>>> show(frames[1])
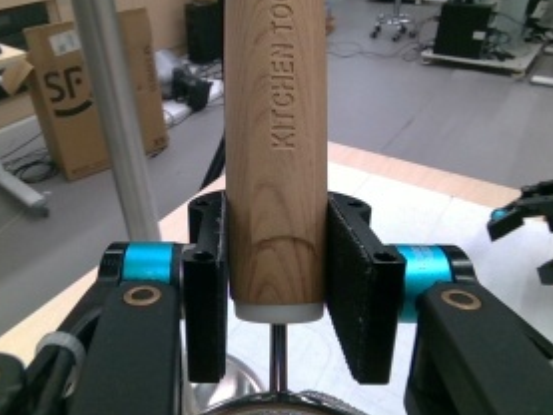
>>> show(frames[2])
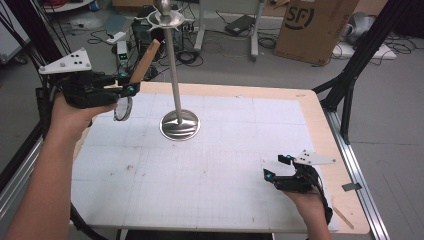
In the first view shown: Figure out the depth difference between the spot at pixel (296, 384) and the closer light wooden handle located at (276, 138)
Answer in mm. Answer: 313 mm.
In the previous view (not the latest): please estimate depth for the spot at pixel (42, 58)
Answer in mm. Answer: 1578 mm.
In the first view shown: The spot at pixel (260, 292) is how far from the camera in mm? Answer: 94 mm.
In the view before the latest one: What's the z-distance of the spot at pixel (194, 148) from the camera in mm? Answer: 2169 mm.
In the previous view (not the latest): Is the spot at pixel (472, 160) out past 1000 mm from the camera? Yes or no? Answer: Yes.
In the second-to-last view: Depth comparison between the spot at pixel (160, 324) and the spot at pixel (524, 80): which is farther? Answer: The spot at pixel (524, 80).
